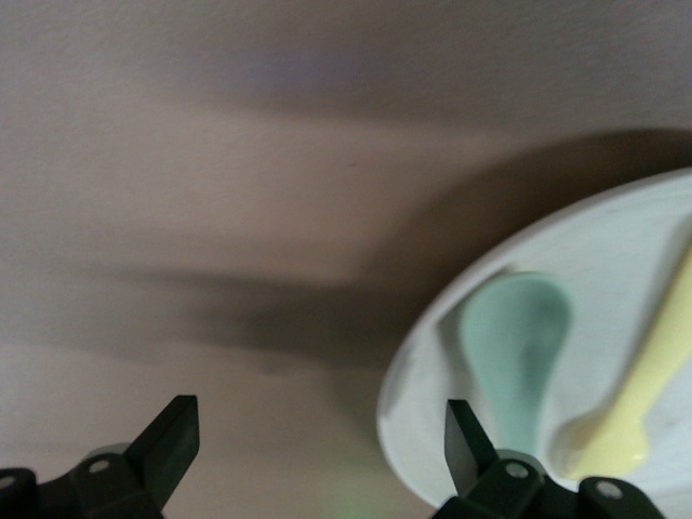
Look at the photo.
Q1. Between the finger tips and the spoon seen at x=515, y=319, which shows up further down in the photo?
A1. The finger tips.

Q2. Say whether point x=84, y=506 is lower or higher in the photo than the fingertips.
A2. Lower.

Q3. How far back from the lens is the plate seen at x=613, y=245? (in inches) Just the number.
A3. 5.4

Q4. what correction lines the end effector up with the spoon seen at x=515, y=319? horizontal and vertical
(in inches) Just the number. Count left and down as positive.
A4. [-2.7, -1.7]

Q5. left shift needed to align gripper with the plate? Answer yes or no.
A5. No.

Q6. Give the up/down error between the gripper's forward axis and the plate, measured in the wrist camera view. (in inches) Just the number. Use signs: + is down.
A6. -2.8

